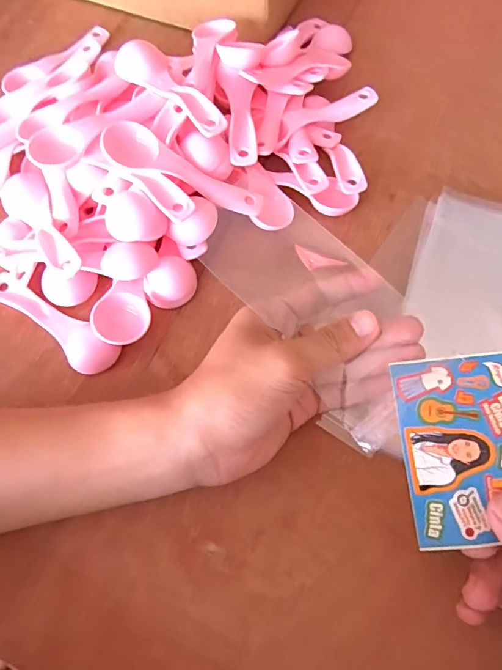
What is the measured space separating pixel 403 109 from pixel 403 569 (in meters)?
0.356

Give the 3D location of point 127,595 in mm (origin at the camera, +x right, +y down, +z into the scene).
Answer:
(-67, 140, 245)

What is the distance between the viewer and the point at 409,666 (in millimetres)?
231

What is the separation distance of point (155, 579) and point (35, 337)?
0.567 ft

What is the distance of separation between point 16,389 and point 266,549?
0.614 ft

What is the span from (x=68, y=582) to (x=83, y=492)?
0.218 ft

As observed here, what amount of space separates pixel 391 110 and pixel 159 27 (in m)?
0.238

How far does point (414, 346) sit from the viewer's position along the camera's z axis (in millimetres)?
249

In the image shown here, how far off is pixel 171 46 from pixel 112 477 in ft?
1.303

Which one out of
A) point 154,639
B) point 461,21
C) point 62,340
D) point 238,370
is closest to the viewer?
point 238,370

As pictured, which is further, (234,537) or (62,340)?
(62,340)

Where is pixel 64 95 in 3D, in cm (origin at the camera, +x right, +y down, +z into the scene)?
(-14.3, -18.3, 34.7)

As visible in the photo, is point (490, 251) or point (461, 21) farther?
point (461, 21)

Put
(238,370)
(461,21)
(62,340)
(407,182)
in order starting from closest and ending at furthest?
(238,370) < (62,340) < (407,182) < (461,21)

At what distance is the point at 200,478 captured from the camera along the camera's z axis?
0.742 feet

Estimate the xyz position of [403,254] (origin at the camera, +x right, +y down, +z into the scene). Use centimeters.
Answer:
(10.8, -5.7, 32.1)

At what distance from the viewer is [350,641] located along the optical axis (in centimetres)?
23.6

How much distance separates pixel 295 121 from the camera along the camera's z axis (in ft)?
1.169

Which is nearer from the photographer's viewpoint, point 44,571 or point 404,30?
point 44,571

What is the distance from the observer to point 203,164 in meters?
0.315

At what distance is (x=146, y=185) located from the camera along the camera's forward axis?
296 millimetres

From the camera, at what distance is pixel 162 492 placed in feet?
0.742

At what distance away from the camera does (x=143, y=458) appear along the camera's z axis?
0.214 meters
